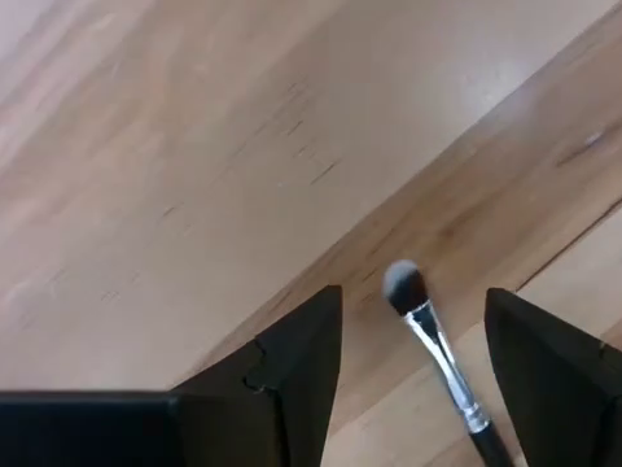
Measured from the camera, the metal ferrule located at (424, 322) is twelve centimetres away.
